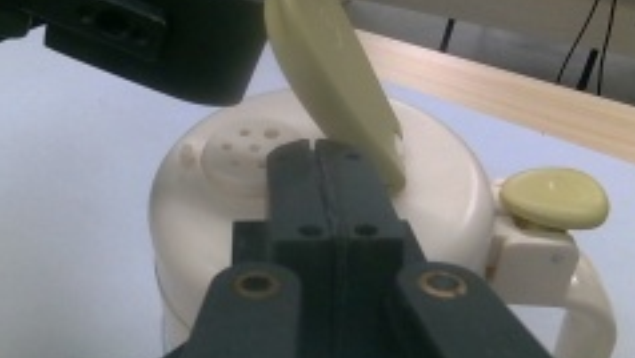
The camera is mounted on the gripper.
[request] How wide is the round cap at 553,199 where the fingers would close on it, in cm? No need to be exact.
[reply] 2 cm
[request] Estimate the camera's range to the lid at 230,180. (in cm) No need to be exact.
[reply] 11 cm
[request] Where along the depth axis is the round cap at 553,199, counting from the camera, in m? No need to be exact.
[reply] 0.12 m
